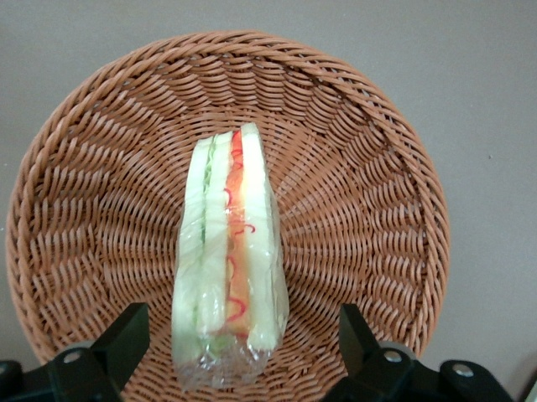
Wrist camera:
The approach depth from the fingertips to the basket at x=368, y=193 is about 9.7 centimeters.
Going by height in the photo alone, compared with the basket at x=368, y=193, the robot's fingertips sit lower.
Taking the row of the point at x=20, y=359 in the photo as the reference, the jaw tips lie above it.
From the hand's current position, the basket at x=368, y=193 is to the right.
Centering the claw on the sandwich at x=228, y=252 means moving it 0.9 centimeters left and 2.9 centimeters up.
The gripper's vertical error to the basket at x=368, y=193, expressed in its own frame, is 4.6 centimeters up.
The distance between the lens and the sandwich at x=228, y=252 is 16.1 centimeters.
